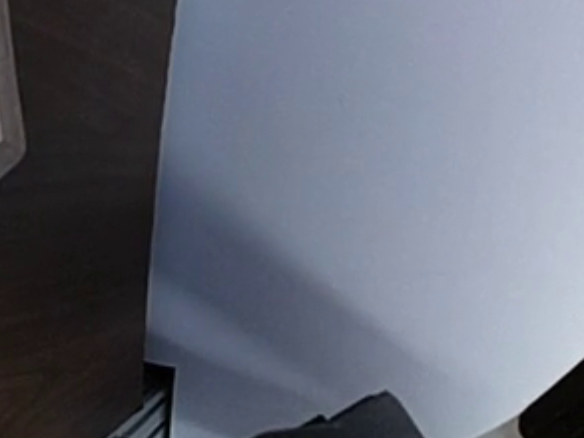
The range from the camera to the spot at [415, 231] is 65.6 centimeters.
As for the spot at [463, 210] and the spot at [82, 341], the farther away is the spot at [463, 210].
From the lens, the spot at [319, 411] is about 68.9 centimeters away.
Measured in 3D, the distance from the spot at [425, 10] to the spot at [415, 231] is 22.1 centimeters.
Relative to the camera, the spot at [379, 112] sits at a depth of 65.2 centimeters.
